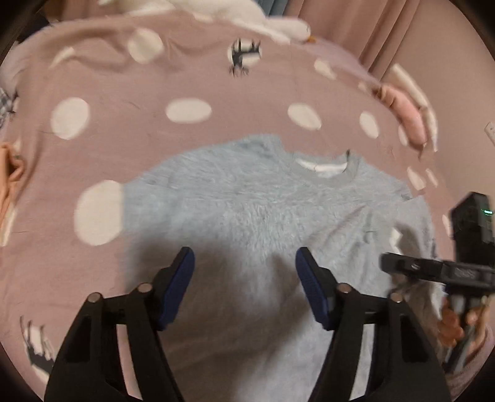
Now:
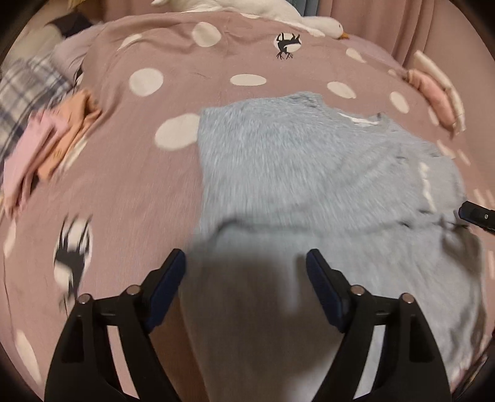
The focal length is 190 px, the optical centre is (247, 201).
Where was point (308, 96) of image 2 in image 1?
[263, 141]
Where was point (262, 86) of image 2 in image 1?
[204, 121]
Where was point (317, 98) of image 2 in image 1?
[274, 143]
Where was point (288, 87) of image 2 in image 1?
[239, 119]
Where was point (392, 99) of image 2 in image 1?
[362, 122]
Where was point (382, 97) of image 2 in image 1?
[351, 123]
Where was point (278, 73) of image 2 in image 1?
[228, 96]
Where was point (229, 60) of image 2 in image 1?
[170, 79]
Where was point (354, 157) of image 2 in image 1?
[315, 238]
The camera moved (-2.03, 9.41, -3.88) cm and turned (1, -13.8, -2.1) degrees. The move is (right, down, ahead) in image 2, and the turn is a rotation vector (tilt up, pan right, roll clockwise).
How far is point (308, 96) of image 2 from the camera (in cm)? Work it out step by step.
In image 1: (263, 141)
Lens distortion: too large to triangulate
Depth ≈ 24.7 cm
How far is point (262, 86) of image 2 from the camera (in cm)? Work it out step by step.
In image 1: (204, 121)
Lens distortion: too large to triangulate
Depth ≈ 28.9 cm
